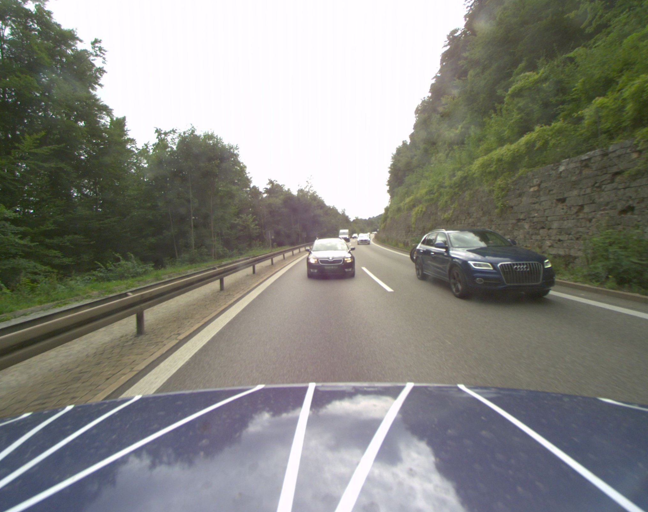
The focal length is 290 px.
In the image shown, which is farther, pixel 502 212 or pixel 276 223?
pixel 276 223

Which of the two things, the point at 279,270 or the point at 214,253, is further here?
the point at 214,253

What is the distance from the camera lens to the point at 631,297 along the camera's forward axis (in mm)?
6670

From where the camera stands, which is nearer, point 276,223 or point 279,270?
point 279,270

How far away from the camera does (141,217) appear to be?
26801 mm

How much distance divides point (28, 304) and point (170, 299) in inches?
339

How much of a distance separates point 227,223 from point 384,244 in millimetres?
20555

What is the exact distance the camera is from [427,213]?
79.8ft

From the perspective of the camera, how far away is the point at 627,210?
759 cm

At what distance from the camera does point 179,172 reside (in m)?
25.2

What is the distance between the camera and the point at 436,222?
21.2m

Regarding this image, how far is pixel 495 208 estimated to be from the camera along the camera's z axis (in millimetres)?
13633

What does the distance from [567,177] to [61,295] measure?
63.2 feet

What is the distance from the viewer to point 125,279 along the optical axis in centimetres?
1657

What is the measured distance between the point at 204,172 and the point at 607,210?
87.6 feet

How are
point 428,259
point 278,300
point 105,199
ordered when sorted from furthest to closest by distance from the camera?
point 105,199 > point 428,259 > point 278,300

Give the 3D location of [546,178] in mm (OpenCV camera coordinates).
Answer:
(8018, -2799, 10652)

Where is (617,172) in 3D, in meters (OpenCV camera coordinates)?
(7.89, -2.27, 8.04)

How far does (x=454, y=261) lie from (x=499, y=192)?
25.0 feet

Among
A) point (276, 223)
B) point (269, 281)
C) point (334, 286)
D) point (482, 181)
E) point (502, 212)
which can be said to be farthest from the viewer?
point (276, 223)

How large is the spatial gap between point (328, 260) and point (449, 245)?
444cm

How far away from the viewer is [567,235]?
9324 mm

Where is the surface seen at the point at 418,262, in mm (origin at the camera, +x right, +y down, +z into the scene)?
(3093, 202, 9800)
